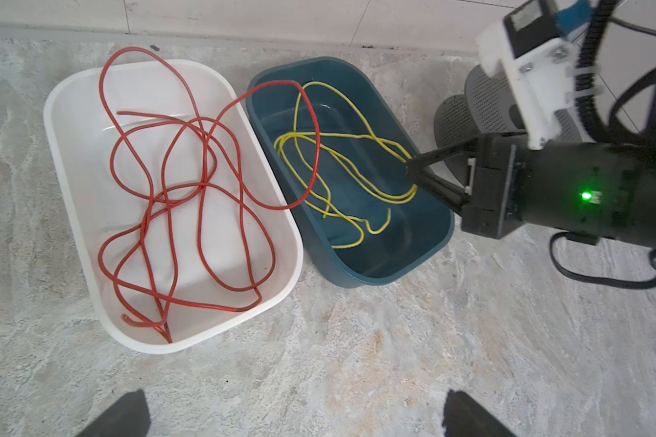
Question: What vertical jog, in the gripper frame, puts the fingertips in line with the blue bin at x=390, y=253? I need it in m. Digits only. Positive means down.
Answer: 0.117

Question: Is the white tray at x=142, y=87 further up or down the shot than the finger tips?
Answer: Up

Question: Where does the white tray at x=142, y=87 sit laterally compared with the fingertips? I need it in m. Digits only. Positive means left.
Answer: 0.148

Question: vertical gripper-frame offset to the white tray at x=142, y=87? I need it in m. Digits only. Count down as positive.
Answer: -0.051

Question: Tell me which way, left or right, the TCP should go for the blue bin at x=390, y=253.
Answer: right

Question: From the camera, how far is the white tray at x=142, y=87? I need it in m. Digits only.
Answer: 0.329

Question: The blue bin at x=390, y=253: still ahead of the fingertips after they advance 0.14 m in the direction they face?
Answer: Yes

